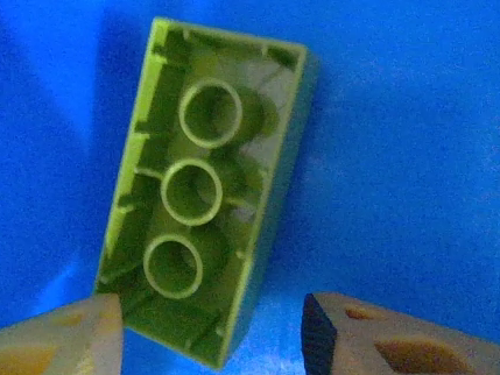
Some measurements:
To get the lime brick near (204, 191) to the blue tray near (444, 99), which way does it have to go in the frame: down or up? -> up
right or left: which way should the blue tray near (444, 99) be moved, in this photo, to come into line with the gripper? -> left
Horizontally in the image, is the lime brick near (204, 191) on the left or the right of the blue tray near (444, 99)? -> left
